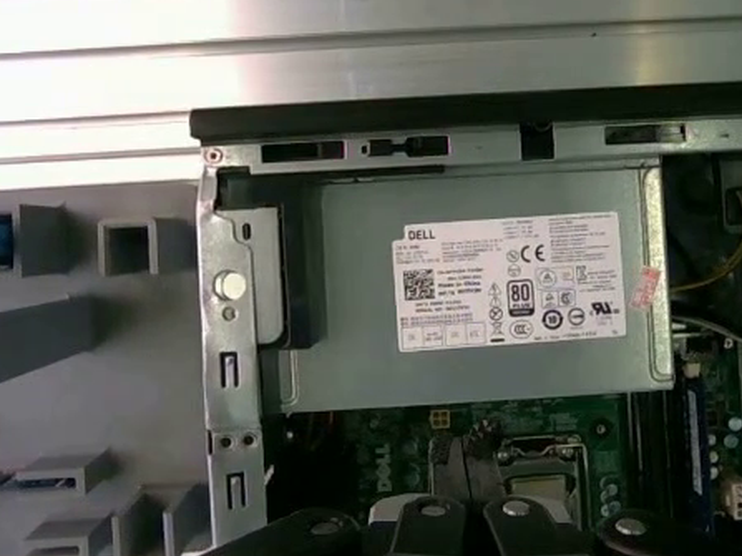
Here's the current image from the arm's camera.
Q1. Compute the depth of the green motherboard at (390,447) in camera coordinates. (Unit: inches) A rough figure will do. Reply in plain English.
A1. In this image, the depth of the green motherboard at (390,447) is roughly 14 in.

